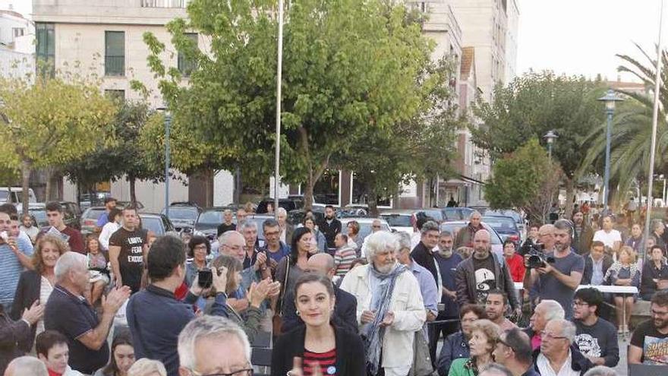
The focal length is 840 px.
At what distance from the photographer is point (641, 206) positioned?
32.1 metres

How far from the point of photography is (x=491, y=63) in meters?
69.8

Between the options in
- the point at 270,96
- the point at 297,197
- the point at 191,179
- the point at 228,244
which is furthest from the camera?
the point at 191,179

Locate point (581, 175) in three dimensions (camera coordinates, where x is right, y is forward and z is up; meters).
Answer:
(8.96, 30.48, 0.44)

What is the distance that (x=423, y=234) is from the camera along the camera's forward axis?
901cm

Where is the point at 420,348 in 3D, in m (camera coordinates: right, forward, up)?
(0.71, 6.89, -1.31)

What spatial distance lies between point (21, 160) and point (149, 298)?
26.1 m

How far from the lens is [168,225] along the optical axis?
19797mm

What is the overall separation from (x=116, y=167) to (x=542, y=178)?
20.0 meters

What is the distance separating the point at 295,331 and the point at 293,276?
2.92 m

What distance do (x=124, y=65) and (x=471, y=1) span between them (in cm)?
3152

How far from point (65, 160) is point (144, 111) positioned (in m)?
8.71

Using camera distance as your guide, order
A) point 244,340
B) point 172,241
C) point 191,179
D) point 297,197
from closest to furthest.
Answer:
point 244,340
point 172,241
point 297,197
point 191,179

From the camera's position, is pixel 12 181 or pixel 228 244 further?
pixel 12 181

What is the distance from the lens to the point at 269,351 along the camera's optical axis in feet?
19.6

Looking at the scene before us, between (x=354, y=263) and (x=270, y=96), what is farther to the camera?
(x=270, y=96)

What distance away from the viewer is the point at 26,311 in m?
5.96

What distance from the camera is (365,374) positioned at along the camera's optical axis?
4504mm

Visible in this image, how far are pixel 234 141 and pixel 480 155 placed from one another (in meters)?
31.9

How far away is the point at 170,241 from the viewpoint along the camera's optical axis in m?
4.66

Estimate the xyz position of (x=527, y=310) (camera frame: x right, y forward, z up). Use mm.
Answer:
(2222, 9656, -1400)

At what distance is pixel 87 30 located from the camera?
45.4 metres

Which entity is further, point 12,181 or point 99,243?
point 12,181
